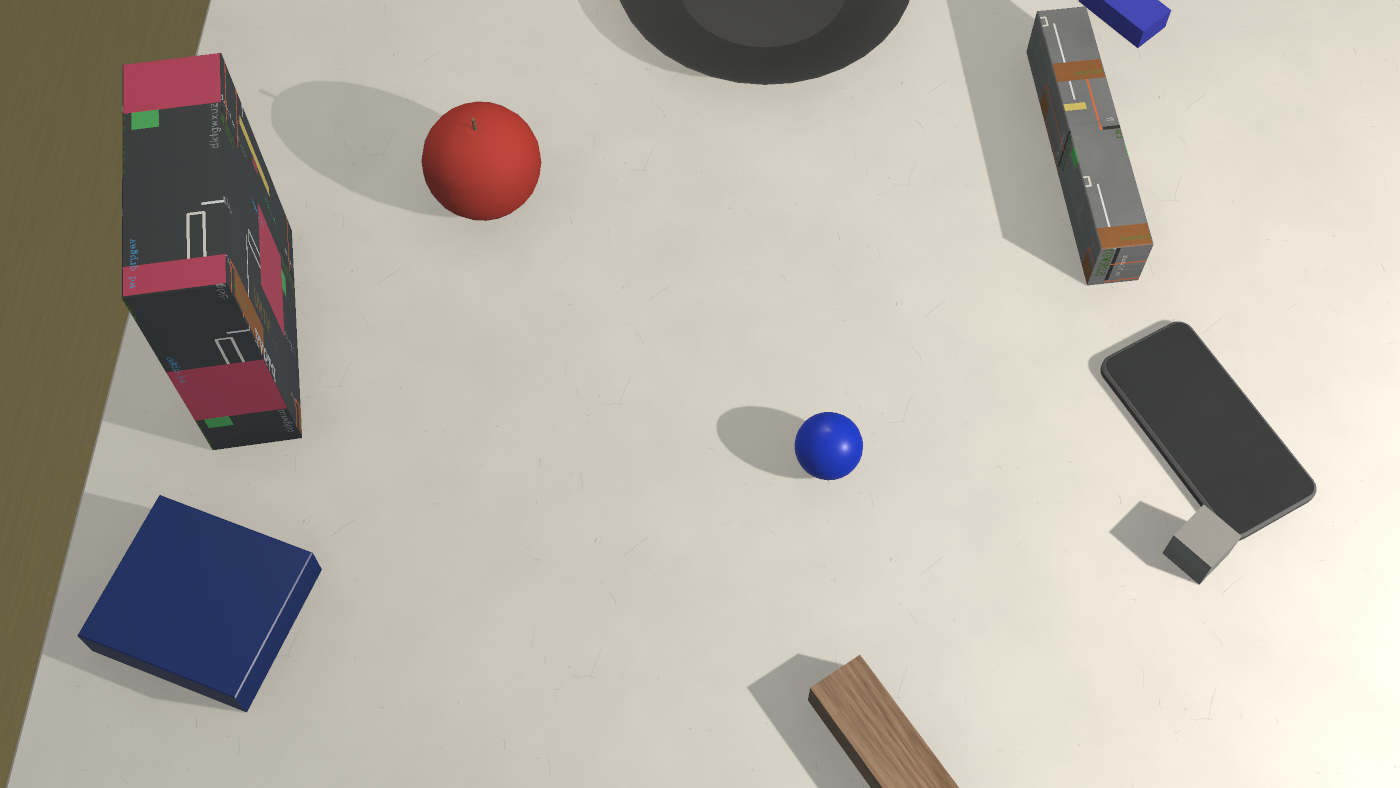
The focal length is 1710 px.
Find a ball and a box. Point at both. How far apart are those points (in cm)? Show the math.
Ball: pixel (828, 446), depth ≈ 104.7 cm
Box: pixel (201, 602), depth ≈ 101.5 cm
Gap in the image plane ≈ 38.6 cm
Depth gap = 104.7 − 101.5 = 3.2 cm
Total distance = √(gap in the image plane² + depth gap²) = √(38.6² + 3.2²) = 38.7 cm
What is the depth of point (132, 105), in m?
0.980
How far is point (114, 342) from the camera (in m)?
2.069
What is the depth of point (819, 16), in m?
1.247
